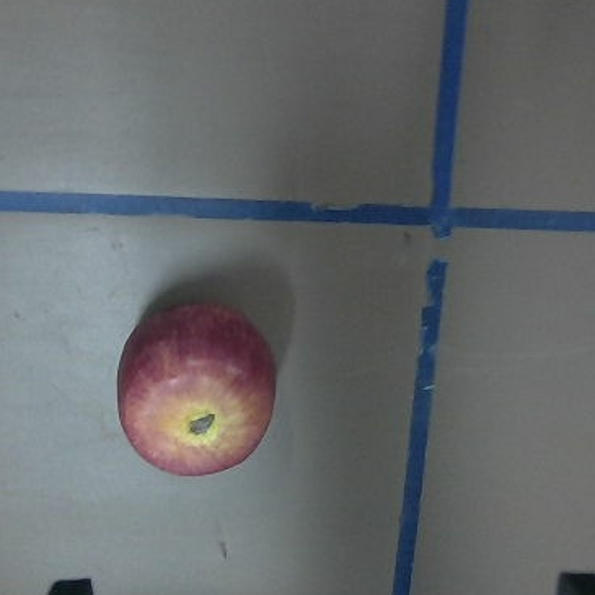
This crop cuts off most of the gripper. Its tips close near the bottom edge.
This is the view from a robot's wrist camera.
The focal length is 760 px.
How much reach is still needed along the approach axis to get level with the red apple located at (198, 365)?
16.5 cm

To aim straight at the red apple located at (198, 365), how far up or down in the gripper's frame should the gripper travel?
2.0 cm up

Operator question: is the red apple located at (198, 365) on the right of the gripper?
No

